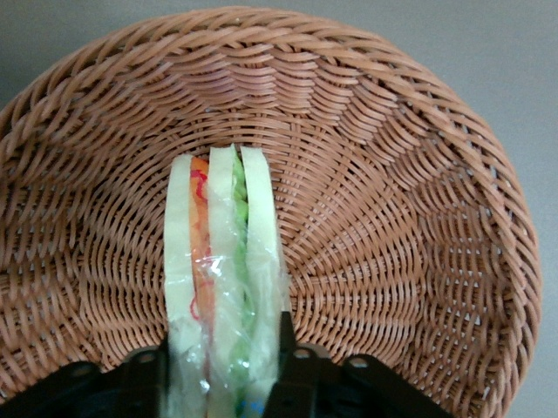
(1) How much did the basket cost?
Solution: Can't tell from the photo.
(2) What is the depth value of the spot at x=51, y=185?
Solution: 18 cm from the camera.
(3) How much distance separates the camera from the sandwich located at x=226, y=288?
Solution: Somewhere near 13 cm.
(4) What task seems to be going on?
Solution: Picking up or placing a sandwich.
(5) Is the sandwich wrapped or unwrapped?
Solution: It is wrapped in clear plastic.
